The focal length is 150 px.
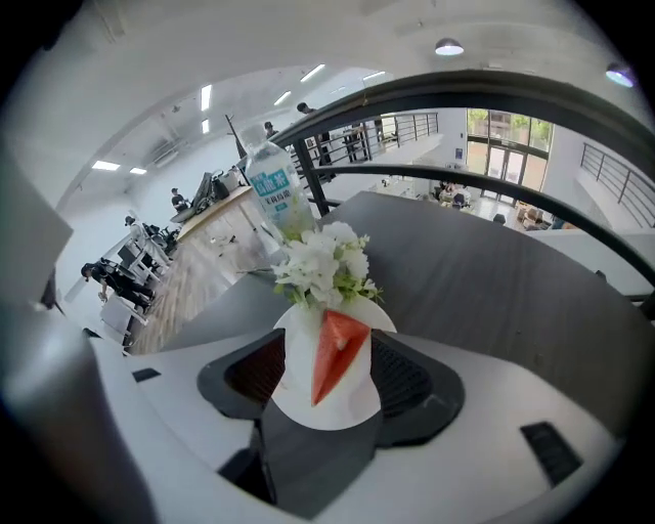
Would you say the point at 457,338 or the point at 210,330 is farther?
the point at 210,330

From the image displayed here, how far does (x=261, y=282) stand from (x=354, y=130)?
12.177ft

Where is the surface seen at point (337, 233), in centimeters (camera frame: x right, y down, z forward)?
(1.4, -3.4, 20.9)

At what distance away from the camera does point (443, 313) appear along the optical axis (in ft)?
0.472

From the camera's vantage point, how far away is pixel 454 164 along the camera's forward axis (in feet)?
14.570

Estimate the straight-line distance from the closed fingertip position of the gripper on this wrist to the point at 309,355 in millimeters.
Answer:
68

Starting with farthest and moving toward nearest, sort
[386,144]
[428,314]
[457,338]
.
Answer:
[386,144] → [428,314] → [457,338]

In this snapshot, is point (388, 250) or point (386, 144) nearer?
point (388, 250)

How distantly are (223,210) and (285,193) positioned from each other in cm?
128.2

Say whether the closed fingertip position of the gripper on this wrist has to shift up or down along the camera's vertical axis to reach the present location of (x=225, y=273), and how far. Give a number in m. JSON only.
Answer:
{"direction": "down", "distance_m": 0.147}

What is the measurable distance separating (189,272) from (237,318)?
10.339ft

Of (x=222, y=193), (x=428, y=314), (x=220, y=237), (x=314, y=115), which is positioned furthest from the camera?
(x=220, y=237)

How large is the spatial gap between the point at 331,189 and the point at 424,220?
2.577 meters

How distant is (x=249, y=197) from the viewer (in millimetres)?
1233

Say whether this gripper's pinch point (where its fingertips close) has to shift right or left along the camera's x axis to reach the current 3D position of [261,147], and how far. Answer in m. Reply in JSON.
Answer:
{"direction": "left", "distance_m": 0.070}

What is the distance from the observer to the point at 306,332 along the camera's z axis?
16.8 cm

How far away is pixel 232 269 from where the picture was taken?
6.153 ft

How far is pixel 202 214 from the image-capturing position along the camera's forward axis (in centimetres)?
127.7

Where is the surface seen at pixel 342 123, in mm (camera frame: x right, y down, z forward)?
(48, -431, 399)

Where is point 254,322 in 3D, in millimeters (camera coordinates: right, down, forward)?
(-110, 97, 213)

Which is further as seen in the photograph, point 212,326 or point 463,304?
point 212,326

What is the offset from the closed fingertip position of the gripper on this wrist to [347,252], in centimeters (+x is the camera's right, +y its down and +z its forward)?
(3.3, -6.1, 8.9)

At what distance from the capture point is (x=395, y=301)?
0.174m

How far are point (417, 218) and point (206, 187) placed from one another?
82.75 inches

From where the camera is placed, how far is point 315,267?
0.530ft

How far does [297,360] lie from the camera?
0.150 meters

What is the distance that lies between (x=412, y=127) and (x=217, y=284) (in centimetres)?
605.5
